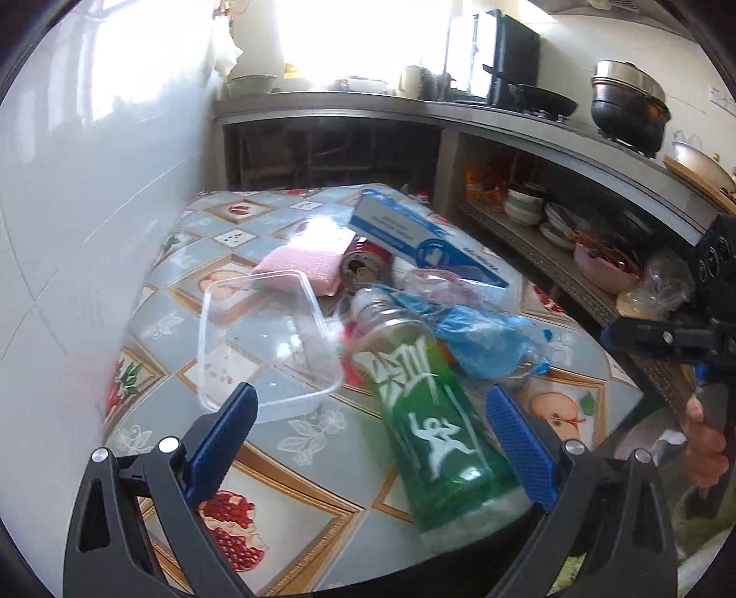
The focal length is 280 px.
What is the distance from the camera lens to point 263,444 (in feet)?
0.618

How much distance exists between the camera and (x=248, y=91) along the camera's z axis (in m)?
0.845

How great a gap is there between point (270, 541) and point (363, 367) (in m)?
0.146

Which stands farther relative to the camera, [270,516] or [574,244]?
[574,244]

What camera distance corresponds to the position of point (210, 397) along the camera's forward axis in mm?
211

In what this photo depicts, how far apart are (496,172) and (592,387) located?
1166 mm

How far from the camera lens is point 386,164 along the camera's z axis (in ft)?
4.804

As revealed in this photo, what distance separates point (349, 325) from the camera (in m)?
0.302

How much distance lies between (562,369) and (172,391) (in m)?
0.403

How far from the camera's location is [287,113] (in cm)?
93.2

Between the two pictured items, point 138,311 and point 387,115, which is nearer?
point 138,311

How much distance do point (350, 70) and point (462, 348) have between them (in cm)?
172.7

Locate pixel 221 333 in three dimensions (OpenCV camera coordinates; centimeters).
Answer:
(-15.4, 2.4, 27.1)

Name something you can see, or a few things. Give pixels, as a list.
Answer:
- clear plastic food tub [267, 341]
- green-labelled clear plastic bottle [428, 414]

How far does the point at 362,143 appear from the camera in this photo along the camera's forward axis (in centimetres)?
135.0

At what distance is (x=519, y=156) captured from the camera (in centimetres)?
107.2

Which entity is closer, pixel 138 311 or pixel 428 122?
pixel 138 311

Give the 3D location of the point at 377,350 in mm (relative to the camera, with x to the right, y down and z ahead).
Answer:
(7, 29, 204)
